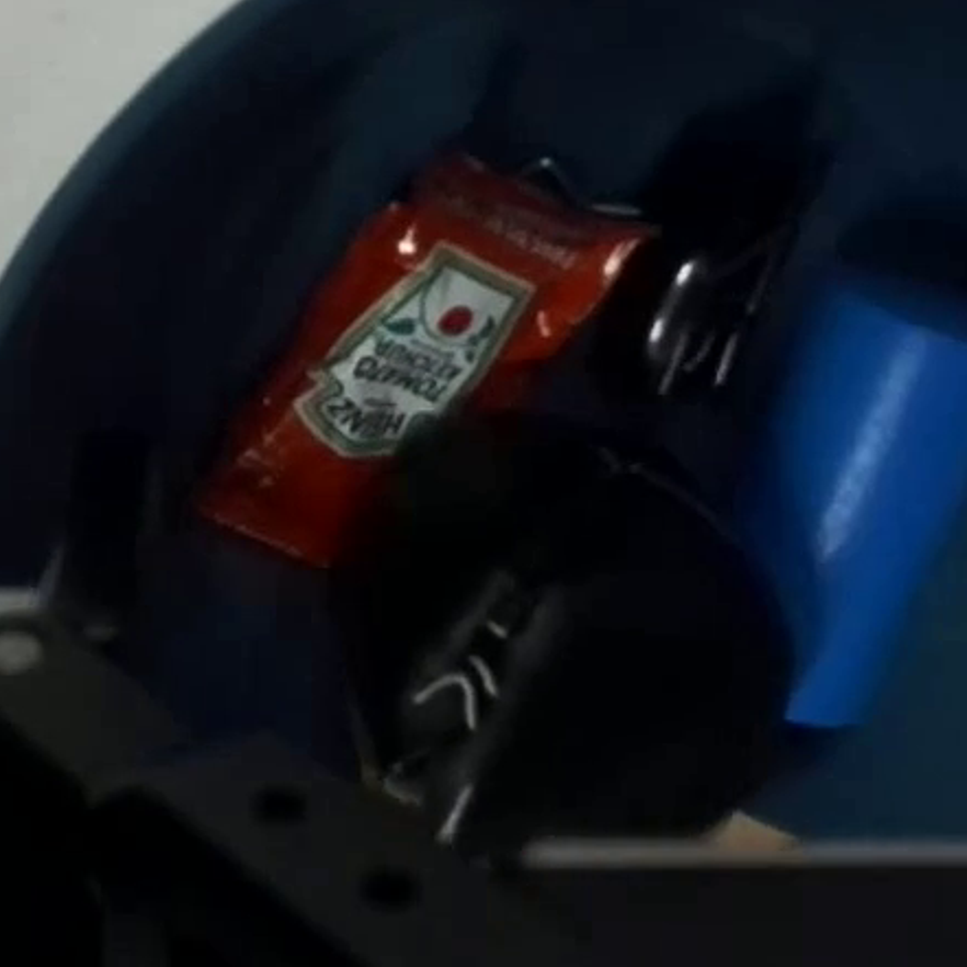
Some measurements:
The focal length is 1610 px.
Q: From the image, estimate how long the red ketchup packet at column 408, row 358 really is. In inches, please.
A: About 2.5 inches.
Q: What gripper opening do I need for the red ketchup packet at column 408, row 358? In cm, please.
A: About 2.5 centimetres.
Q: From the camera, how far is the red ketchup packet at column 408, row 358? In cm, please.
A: About 21.1 centimetres.
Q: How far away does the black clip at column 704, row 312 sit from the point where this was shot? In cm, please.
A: About 21.1 centimetres.
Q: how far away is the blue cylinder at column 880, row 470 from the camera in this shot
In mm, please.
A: About 209 millimetres.
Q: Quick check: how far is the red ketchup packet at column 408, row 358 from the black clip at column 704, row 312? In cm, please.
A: About 3.9 centimetres.
